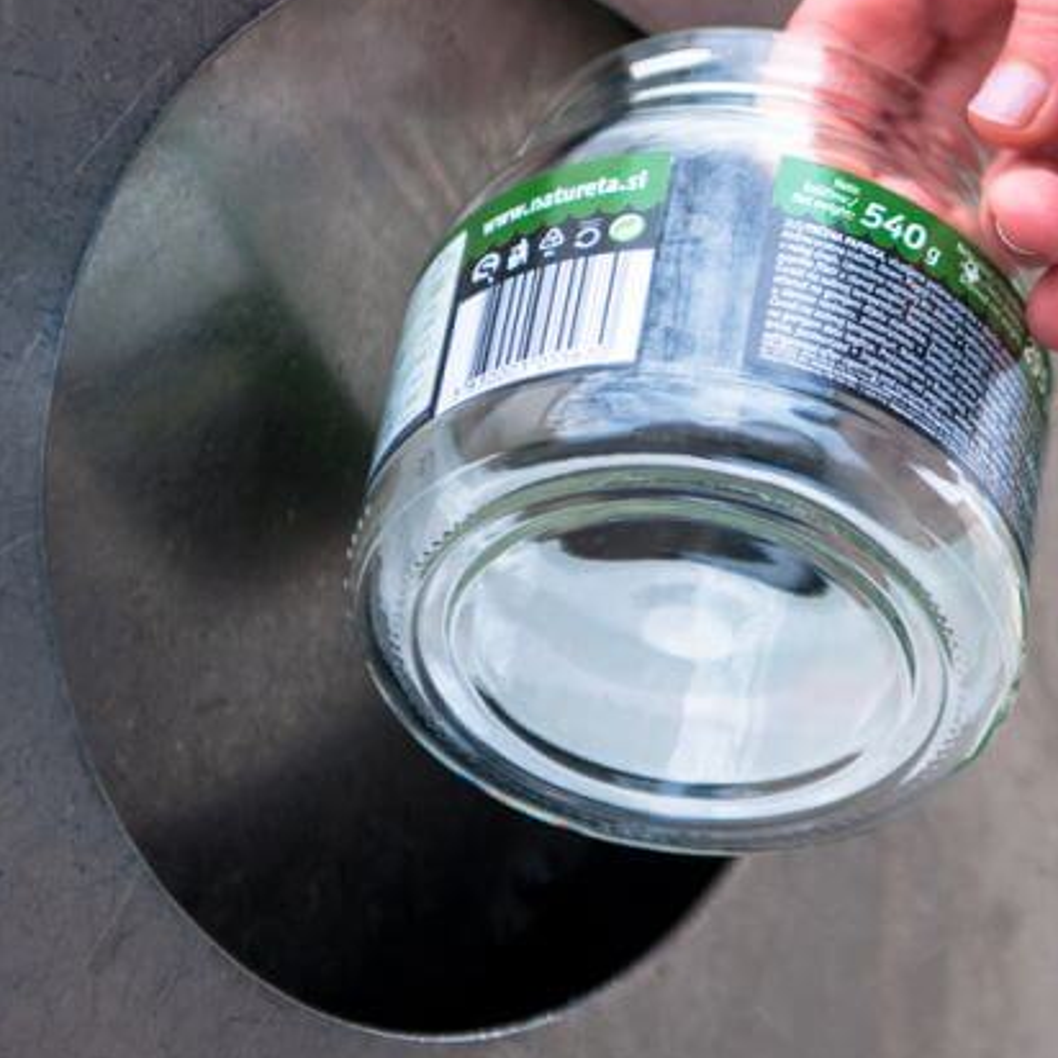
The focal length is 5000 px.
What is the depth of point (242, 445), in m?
0.766
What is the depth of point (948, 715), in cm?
74.2
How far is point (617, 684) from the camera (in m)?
0.767
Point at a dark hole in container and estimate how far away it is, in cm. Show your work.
Pixel: (278, 491)
Endpoints: (288, 1), (342, 1018)
Apparent size = √((342 − 288)² + (1018 − 1)²) = 1018 px
Actual size ≈ 15.8 cm
Depth = focal length × actual size / apparent size = 5000 × 15.8 / 1018 = 77.6 cm
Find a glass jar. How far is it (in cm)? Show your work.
Pixel: (712, 458)
Endpoints: (640, 841), (787, 39)
Apparent size = √((787 − 640)² + (841 − 39)²) = 815 px
Actual size ≈ 11.9 cm
Depth = focal length × actual size / apparent size = 5000 × 11.9 / 815 = 73.0 cm
